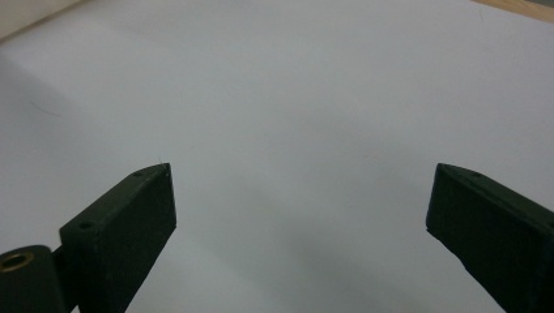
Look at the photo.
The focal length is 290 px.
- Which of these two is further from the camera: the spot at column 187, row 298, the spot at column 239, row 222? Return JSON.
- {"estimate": "spot at column 239, row 222"}
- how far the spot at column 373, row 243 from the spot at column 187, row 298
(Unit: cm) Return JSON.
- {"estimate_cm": 9.7}
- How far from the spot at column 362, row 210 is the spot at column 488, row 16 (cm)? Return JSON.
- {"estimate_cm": 26.6}
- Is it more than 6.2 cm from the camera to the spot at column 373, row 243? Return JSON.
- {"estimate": true}
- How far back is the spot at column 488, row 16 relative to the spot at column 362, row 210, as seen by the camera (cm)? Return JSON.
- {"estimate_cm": 12.1}
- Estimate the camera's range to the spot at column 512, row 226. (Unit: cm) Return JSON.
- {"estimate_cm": 6.6}
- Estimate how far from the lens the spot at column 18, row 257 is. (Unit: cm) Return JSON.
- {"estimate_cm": 5.5}
